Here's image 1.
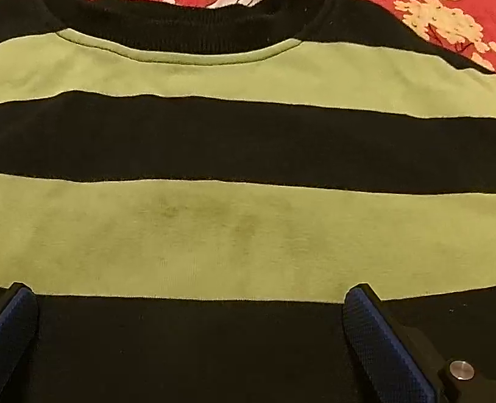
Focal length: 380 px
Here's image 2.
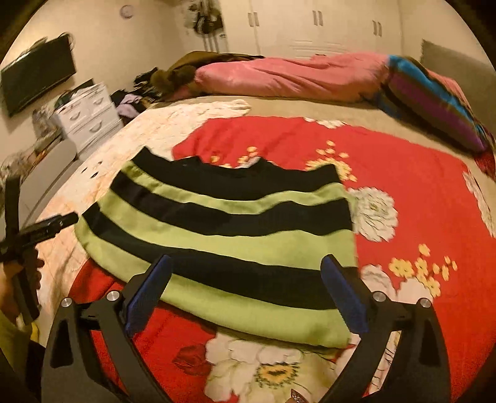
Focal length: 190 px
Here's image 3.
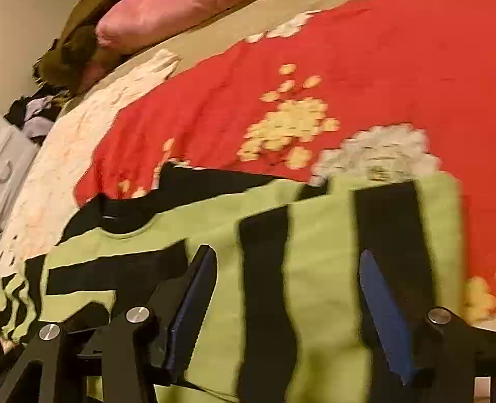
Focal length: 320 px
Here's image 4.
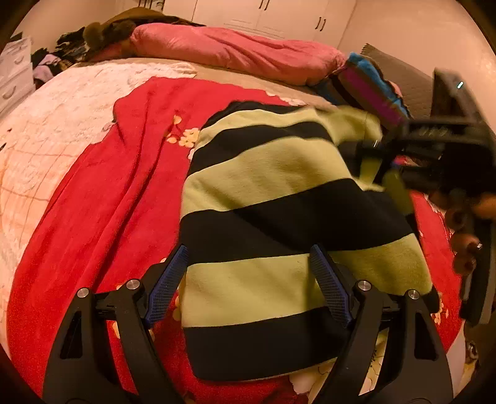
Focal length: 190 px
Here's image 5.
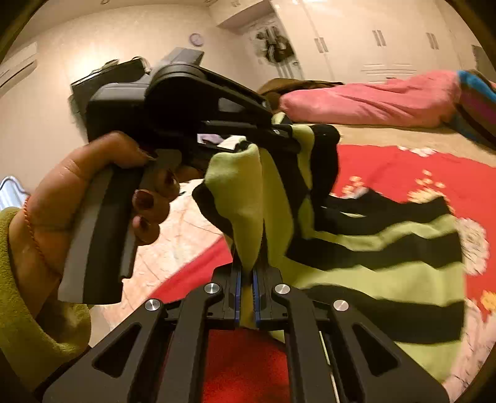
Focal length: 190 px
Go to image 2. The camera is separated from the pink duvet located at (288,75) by 617 mm.
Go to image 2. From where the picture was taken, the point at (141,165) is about 303 mm away.
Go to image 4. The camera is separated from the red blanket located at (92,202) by 144 mm.
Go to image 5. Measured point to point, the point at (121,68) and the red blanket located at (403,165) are 2134 mm apart.
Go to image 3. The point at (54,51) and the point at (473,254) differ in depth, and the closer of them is the point at (473,254).
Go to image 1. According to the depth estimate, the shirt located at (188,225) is 115 mm from the camera.
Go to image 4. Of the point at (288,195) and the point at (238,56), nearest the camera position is the point at (288,195).
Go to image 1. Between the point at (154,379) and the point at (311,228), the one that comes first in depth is the point at (154,379).
